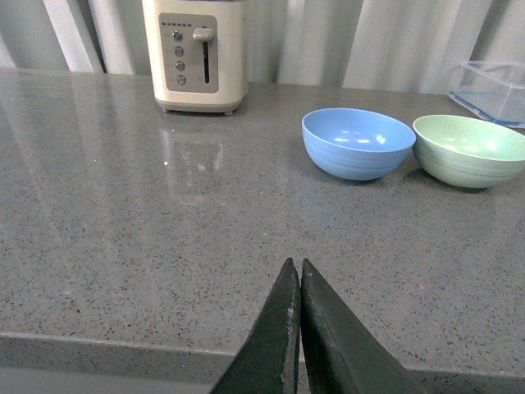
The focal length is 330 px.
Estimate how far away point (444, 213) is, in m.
0.348
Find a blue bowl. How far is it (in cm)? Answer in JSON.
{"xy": [363, 139], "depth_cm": 43.5}
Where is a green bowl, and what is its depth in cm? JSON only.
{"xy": [477, 166], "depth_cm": 34.0}
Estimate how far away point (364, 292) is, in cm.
25.1
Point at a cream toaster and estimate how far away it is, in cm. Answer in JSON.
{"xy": [198, 47], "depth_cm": 47.9}
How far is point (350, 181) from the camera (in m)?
0.391
